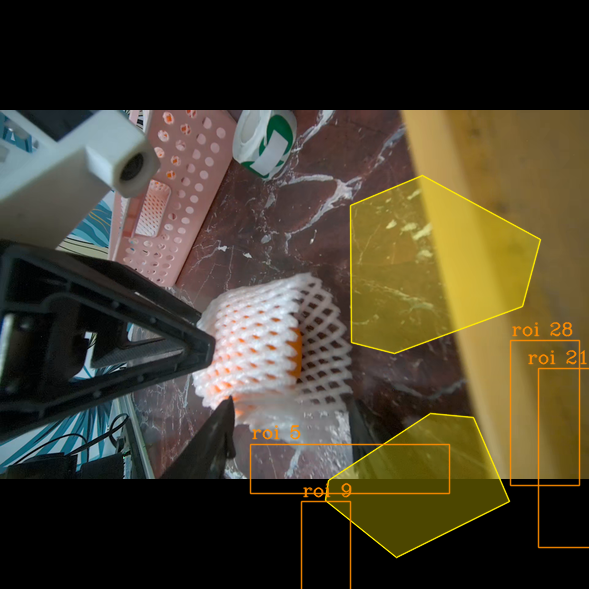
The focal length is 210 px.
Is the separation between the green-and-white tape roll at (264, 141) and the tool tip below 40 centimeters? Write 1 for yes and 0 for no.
1
